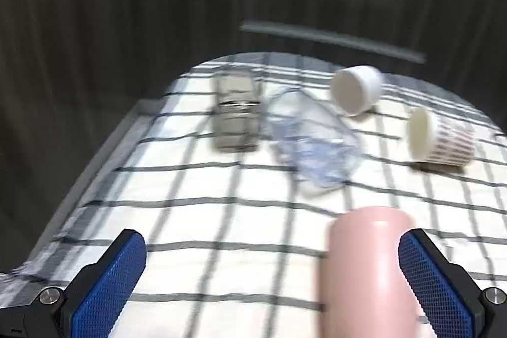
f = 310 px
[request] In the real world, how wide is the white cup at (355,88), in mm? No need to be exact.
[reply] 80mm.
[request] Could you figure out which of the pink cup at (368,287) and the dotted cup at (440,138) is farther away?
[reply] The dotted cup.
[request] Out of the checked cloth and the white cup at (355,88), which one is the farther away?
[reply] The white cup.
